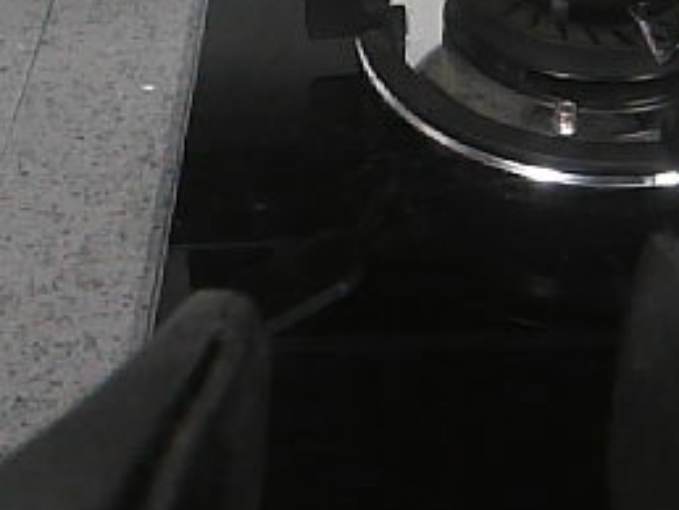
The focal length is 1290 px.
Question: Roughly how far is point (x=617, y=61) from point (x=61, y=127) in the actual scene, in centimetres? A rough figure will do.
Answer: 19 cm

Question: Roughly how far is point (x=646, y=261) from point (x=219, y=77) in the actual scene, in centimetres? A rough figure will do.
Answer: 36 cm

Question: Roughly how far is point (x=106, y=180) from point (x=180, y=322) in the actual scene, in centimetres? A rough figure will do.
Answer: 33 cm

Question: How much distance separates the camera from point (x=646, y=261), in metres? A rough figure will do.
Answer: 0.13 m

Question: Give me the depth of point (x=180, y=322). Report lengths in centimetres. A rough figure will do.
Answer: 11 cm

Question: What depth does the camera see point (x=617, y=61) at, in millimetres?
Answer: 420 mm

